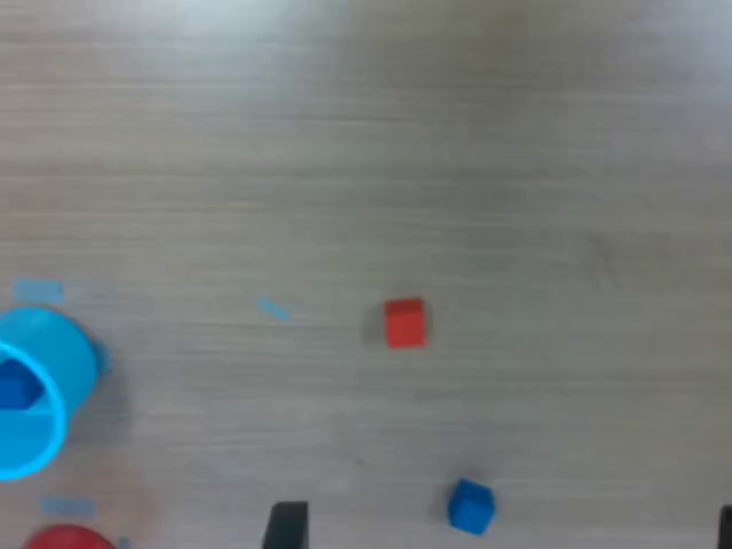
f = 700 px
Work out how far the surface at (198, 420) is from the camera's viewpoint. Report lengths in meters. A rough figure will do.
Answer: Roughly 0.51 m.
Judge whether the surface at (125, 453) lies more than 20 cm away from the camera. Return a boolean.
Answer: True
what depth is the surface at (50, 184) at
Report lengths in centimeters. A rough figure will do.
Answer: Roughly 46 cm.
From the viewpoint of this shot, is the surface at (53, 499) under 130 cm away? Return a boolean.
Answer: True
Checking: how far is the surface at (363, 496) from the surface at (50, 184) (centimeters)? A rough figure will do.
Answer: Roughly 31 cm.
